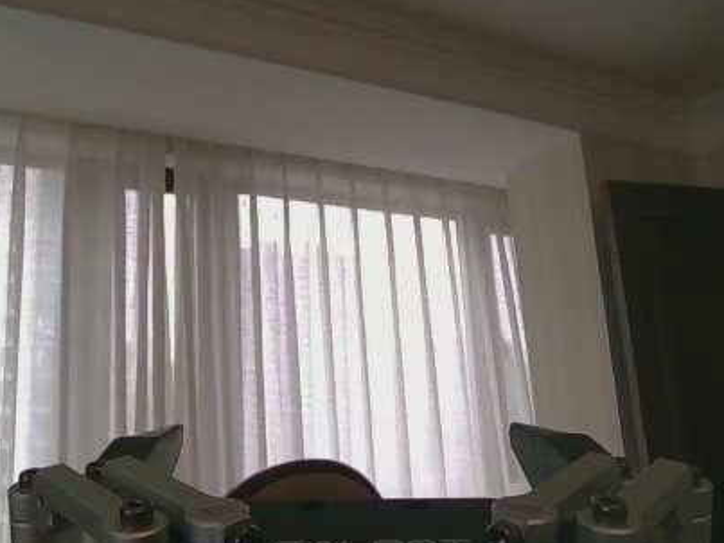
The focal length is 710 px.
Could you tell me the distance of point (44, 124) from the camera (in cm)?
253.5

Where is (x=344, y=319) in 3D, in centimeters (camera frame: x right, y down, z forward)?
(-7.7, 20.6, 307.5)

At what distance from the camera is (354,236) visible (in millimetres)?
3200

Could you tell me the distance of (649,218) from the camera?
2.60 meters

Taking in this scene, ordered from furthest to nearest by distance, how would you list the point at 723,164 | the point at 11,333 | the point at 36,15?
the point at 723,164
the point at 11,333
the point at 36,15

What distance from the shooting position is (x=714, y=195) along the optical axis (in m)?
2.73

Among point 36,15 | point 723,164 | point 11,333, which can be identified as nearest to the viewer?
point 36,15

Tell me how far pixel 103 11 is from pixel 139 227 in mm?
994

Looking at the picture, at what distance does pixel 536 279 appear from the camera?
9.469 ft

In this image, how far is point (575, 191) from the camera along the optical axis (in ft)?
8.96

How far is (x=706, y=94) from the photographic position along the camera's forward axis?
303.5 centimetres

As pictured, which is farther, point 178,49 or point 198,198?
point 198,198

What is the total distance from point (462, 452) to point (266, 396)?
0.98 m

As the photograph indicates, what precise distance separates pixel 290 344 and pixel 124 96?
1180mm

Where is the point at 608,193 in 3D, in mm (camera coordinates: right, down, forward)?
(869, -276, 2568)

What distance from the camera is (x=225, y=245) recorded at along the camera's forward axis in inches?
112.77

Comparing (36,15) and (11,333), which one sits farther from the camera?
(11,333)

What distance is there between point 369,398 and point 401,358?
24.9 cm

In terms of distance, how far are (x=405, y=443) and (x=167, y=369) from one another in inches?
42.73

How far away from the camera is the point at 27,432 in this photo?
2296mm

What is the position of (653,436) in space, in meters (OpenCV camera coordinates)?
(0.963, 0.546, 2.409)

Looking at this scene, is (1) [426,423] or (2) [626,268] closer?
(2) [626,268]

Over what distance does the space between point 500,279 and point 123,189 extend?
1.89 meters
